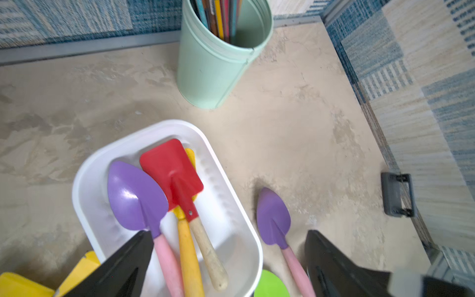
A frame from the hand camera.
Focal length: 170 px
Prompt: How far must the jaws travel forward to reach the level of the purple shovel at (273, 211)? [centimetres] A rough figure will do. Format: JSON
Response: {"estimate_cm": 16}

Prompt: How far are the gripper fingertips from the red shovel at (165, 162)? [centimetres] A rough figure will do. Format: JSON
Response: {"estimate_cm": 18}

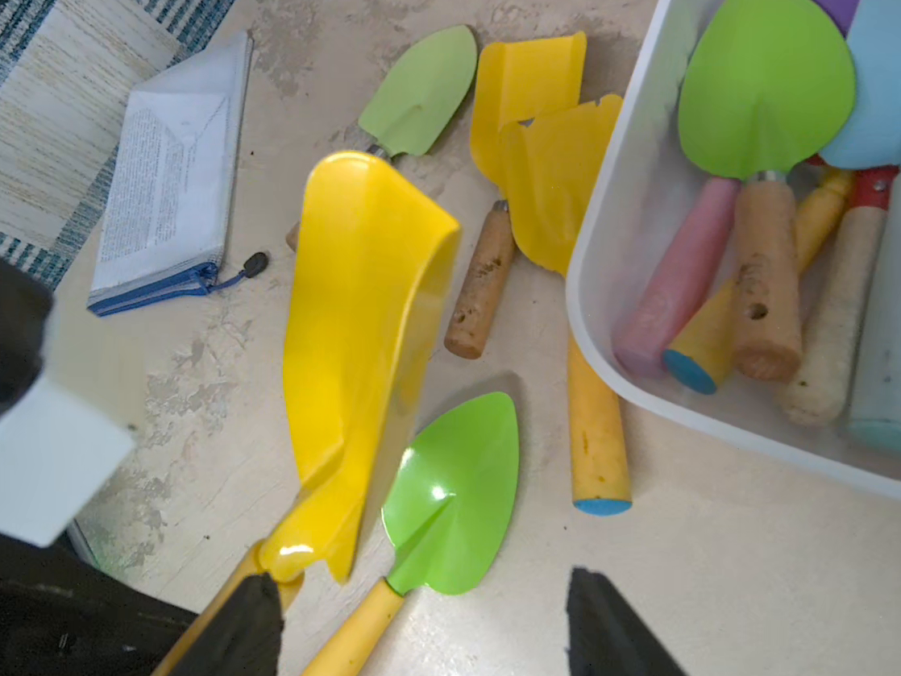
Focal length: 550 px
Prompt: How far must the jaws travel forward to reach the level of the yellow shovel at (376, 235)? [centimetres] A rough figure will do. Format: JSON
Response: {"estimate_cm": 6}

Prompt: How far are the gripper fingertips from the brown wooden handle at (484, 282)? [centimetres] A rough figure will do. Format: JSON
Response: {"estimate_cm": 21}

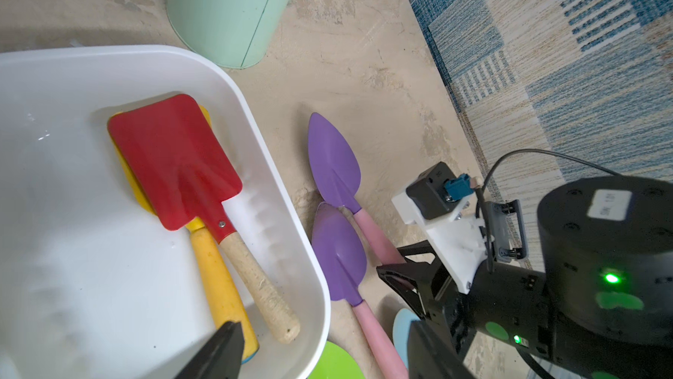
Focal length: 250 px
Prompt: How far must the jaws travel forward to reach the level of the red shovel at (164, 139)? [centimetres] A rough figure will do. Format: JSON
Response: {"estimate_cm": 13}

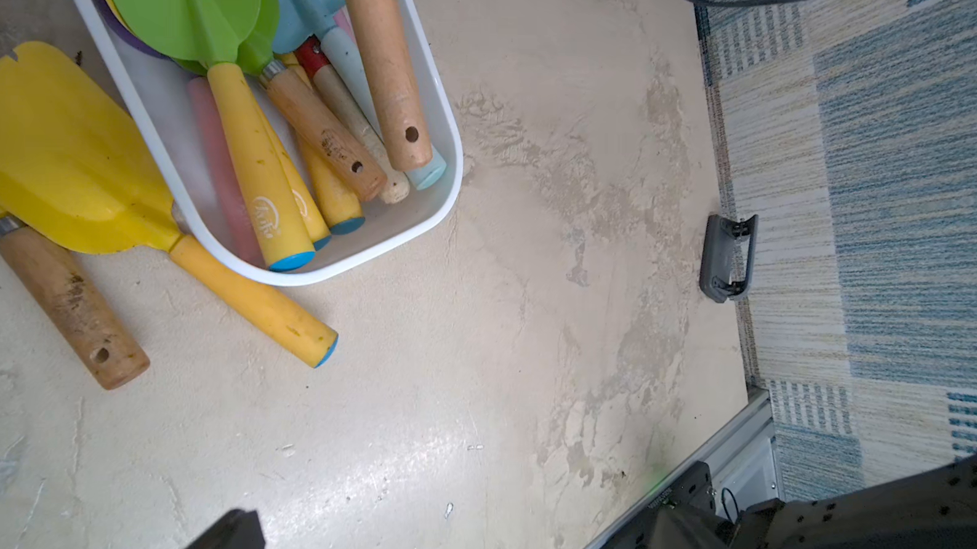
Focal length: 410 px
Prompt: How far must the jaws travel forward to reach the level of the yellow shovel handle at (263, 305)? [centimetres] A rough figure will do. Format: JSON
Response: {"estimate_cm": 15}

